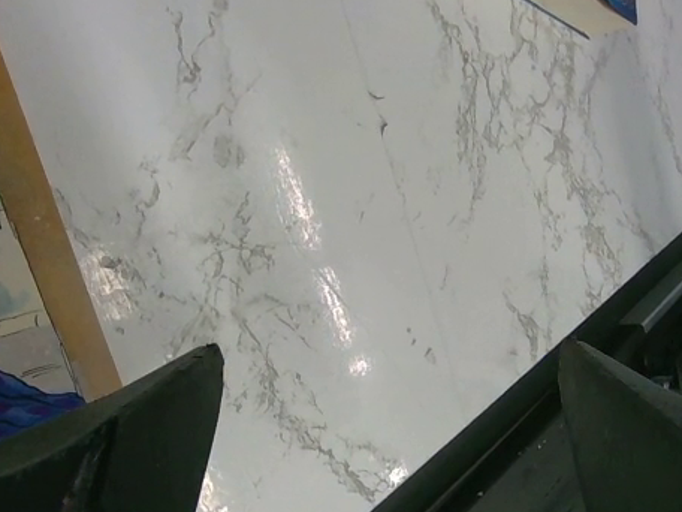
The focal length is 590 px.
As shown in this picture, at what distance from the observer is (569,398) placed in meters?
0.13

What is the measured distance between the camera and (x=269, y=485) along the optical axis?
231mm

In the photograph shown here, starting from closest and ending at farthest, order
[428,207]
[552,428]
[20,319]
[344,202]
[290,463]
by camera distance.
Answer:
[20,319]
[290,463]
[344,202]
[428,207]
[552,428]

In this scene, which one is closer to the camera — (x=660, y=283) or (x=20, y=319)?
(x=20, y=319)

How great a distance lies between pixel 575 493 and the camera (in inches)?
14.06

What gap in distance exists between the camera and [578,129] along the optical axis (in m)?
0.39

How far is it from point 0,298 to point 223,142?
0.09 metres

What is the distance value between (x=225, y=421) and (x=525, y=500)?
7.97 inches

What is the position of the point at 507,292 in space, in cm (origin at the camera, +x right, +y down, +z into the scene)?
(9.6, 2.1, 32.9)

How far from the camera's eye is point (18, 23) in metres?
0.19

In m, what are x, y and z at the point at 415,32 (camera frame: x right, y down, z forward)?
(0.037, -0.110, 0.292)

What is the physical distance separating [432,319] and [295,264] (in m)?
0.09

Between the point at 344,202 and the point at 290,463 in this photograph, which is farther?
the point at 344,202

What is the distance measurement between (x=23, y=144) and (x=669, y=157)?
18.76 inches

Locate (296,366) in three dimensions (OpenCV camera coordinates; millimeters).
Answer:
(-18, 45, 241)

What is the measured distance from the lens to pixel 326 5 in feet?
0.85

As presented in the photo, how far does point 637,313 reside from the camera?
440mm

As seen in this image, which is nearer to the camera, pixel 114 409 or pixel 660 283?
pixel 114 409

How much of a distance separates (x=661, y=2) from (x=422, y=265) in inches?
14.55

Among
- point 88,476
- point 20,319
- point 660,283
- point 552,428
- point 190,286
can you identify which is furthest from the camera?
point 660,283

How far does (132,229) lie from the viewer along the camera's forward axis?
0.20 m

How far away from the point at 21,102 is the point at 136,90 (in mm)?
36

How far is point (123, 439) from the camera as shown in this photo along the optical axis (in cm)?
9.7
